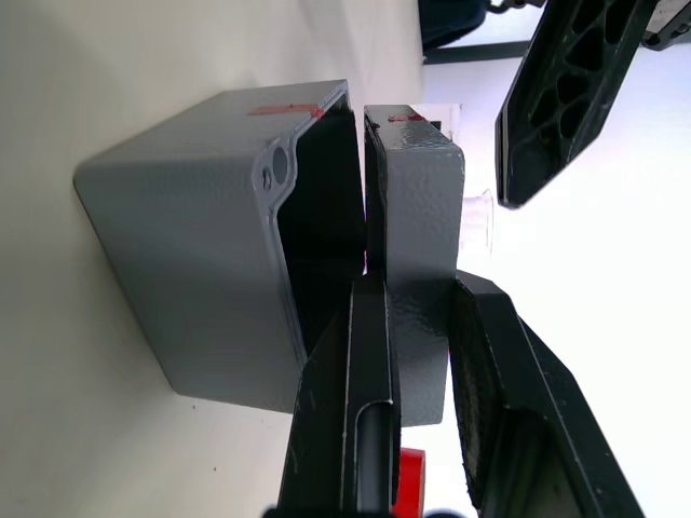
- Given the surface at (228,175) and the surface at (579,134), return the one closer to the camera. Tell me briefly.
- the surface at (228,175)
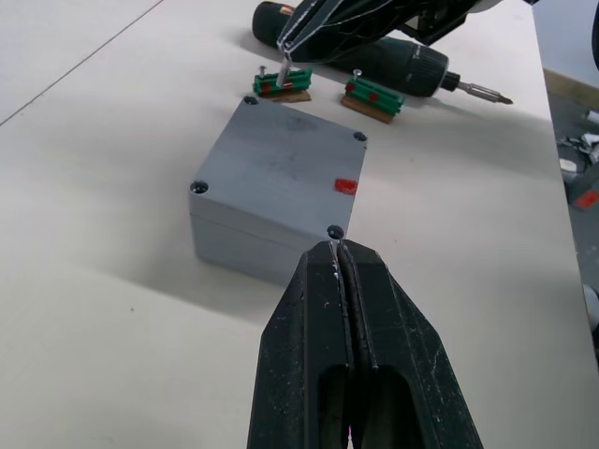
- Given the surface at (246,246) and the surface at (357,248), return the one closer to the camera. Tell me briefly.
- the surface at (357,248)
